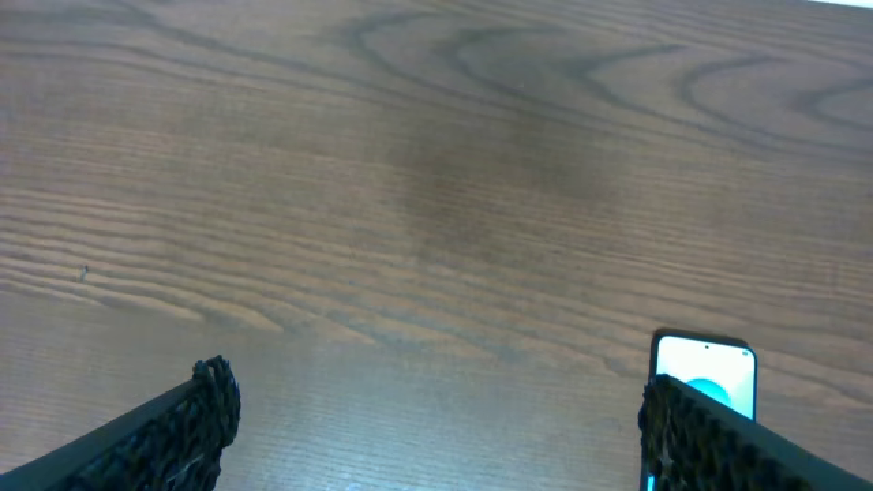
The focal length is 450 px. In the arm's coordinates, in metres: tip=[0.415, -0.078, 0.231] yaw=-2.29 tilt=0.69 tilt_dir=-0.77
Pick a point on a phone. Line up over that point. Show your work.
Phone: at (711, 360)
Going straight down, the gripper lands at: (422, 366)
Error right in the picture ≈ 0.212 m
Error up in the picture ≈ 0.006 m
Picture right, in the arm's axes = (cos(yaw), sin(yaw)) = (cos(-2.29), sin(-2.29)) = (-0.659, -0.752)
Picture up, in the arm's axes = (-sin(yaw), cos(yaw)) = (0.752, -0.659)
Move = error right · picture right + error up · picture up = 0.212 · (-0.659, -0.752) + 0.006 · (0.752, -0.659) = (-0.135, -0.163) m
Goal = tip + move = (0.415, -0.078) + (-0.135, -0.163) = (0.280, -0.241) m
Distance to move = √((-0.135)² + (-0.163)²) = 0.212 m
Lined up already (within 0.02 m)? 0.212 ≥ 0.02, so no
